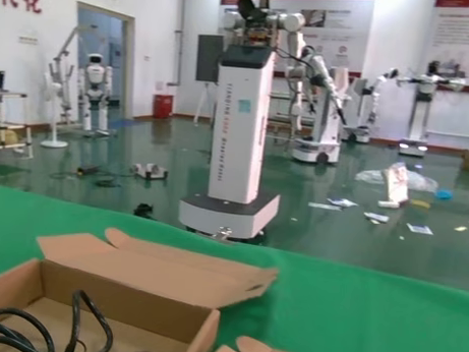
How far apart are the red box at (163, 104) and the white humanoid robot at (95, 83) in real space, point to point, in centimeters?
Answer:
149.9 cm
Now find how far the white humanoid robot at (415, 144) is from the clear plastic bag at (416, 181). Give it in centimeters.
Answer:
186.5 cm
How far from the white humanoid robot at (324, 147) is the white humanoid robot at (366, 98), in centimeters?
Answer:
175.0 cm
